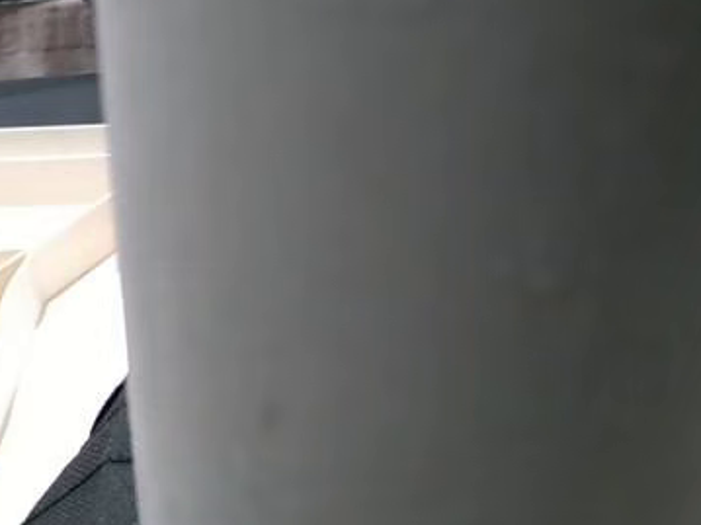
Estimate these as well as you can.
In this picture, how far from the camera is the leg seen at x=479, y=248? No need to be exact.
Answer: Somewhere near 0.04 metres.
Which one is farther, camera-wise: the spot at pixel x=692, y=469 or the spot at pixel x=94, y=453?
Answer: The spot at pixel x=94, y=453 is further away.
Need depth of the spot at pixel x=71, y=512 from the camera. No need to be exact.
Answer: Looks like 0.07 metres.
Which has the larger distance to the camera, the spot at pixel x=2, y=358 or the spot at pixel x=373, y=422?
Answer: The spot at pixel x=2, y=358.
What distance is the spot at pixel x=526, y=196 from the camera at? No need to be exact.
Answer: About 0.04 metres from the camera.
